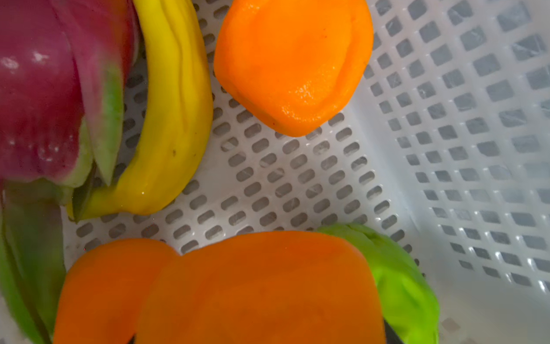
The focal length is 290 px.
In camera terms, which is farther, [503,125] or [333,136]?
[333,136]

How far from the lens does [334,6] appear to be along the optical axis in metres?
0.120

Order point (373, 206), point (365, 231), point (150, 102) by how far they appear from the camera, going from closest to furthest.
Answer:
point (150, 102) → point (365, 231) → point (373, 206)

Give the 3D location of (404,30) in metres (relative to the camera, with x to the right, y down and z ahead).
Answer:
(0.057, -0.059, 0.128)

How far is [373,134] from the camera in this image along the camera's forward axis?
176 millimetres

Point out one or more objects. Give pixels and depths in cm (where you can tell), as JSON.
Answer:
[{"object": "white basket", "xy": [537, 117], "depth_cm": 10.3}, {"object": "banana", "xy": [168, 93], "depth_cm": 13.5}, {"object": "dragon fruit", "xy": [5, 62], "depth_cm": 9.2}, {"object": "green fruit", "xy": [400, 288], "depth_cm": 12.8}, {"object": "orange", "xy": [260, 325]}]

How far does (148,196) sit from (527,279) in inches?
7.07

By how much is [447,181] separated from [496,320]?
0.232 ft

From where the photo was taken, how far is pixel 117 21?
11.6 centimetres

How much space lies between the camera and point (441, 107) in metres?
0.132

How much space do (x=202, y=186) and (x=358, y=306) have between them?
0.391 feet

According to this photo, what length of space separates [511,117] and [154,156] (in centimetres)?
14.8

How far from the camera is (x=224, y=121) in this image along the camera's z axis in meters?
0.170

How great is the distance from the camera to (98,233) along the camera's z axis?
170mm

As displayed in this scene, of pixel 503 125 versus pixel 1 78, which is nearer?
pixel 1 78

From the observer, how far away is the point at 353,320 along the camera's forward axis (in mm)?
69

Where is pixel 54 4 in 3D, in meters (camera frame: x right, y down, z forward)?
(-0.076, -0.054, 0.094)

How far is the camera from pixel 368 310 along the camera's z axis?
0.237 feet
